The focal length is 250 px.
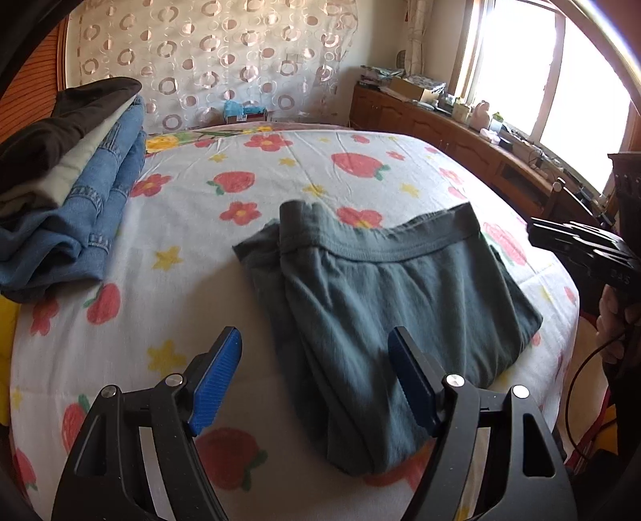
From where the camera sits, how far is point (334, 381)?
94mm

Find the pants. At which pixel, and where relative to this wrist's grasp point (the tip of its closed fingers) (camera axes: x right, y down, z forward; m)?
[385,289], offset (0.042, -0.024, 0.010)

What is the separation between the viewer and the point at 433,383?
7.0 centimetres

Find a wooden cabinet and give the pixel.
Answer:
[461,132]

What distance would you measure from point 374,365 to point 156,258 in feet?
0.532

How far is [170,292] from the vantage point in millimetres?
141

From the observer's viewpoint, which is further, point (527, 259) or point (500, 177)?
point (500, 177)

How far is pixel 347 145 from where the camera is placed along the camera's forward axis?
34.1 cm

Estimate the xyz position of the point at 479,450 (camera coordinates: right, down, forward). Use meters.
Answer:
(0.099, 0.107, 0.094)

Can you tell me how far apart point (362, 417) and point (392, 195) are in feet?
0.756

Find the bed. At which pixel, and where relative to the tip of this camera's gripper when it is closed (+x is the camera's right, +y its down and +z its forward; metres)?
(192,289), offset (-0.078, -0.023, 0.016)

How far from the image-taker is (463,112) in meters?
1.226

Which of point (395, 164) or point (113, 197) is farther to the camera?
point (395, 164)

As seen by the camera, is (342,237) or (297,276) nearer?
(297,276)

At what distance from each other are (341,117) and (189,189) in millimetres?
2167

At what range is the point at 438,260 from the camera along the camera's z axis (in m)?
0.166

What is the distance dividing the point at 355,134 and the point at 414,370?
0.414 metres

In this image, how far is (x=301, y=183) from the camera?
0.246 meters

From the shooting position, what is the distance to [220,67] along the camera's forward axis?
1244 millimetres

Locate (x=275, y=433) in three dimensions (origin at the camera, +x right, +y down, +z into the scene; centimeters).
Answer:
(-1.9, 7.8, 9.9)
